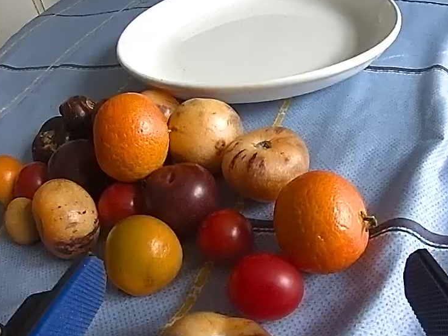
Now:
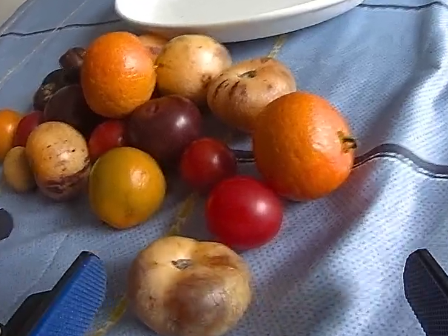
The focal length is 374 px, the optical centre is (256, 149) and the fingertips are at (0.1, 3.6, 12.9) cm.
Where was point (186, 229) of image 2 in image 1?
[203, 298]
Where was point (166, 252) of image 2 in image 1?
[199, 330]
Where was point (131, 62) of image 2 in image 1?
[147, 128]
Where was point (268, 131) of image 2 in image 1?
[293, 211]
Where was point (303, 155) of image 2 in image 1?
[328, 237]
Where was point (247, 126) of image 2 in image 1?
[262, 197]
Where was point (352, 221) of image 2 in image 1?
[369, 295]
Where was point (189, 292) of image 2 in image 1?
out of view
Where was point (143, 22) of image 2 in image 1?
[149, 76]
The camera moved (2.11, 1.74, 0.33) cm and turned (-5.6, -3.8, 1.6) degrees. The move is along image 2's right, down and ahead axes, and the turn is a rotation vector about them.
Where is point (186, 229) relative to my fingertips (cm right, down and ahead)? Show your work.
In image 1: (203, 298)
Lens distortion: noticeable, but triangulation still works here
Corrected for the turn = (203, 298) rotated by (5.6, 3.8, -1.6) degrees = (233, 257)
Shift in x = 233 - 186 = 47 px
Pixels from centre = 233 - 256 = -23 px
Depth = (focal length · move right - pixels from centre · move ahead) / shift = (374 · 2.11 - (-23) · 0.33) / 47 = (789.14 - (-7.59)) / 47 = 796.73 / 47 = 17.0 cm
Right of the camera = (x - centre x) · depth / focal length = (186 - 256) · 17.0 / 374 = -3.2 cm
Down from the camera = (y - centre y) · depth / focal length = (229 - 149) · 17.0 / 374 = 3.6 cm
From the fingertips = (right, down, depth) - fingertips = (-3.2, 3.6, 17.0) - (0.1, 3.6, 12.9) = (-3.3, 0.0, 4.1) cm
Between the fingers? no
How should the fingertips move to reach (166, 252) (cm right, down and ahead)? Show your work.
In image 1: (199, 330)
Lens distortion: noticeable, but triangulation still works here
Corrected for the turn = (199, 330) rotated by (5.6, 3.8, -1.6) degrees = (230, 287)
Shift in x = 230 - 166 = 64 px
Pixels from centre = 230 - 256 = -26 px
Depth = (focal length · move right - pixels from centre · move ahead) / shift = (374 · 2.11 - (-26) · 0.33) / 64 = (789.14 - (-8.58)) / 64 = 797.72 / 64 = 12.5 cm
Right of the camera ≈ -3.1 cm
Down from the camera ≈ 3.6 cm
From the fingertips = (right, down, depth) - fingertips = (-3.1, 3.6, 12.5) - (0.1, 3.6, 12.9) = (-3.2, 0.0, -0.4) cm
Between the fingers? maybe
